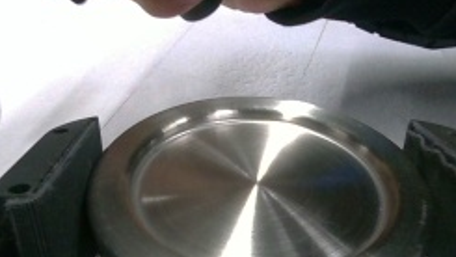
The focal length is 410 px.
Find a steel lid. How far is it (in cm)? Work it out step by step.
Location: (255, 239)
Opposite edges: (99, 242), (419, 242)
Span in pixels = 419 − 99 = 320 px
Actual span ≈ 6.2 cm
Distance = focal length × actual span ÷ span in pixels = 410 × 6.2 ÷ 320 = 7.9 cm
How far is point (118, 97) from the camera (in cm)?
24.3
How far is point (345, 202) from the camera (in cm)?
8.7
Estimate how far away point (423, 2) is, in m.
0.17
